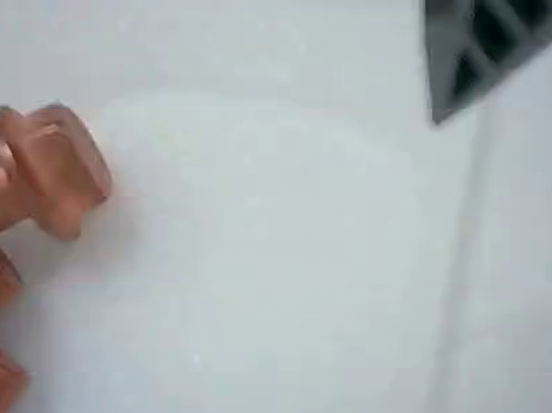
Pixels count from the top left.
Quick one: depth of point column 134, row 223?
=> Approx. 0.21m.
Point column 339, row 172 closer than 0.3m to the lens?
=> Yes.
How far is point column 405, row 322 from me, looking through this camera?
=> Approx. 0.22m.
How far is point column 405, row 322 to the sheet seen at column 324, row 364?
=> Approx. 0.03m.
I'd like the distance from the camera to the sheet seen at column 324, row 364.
=> Approx. 0.22m.
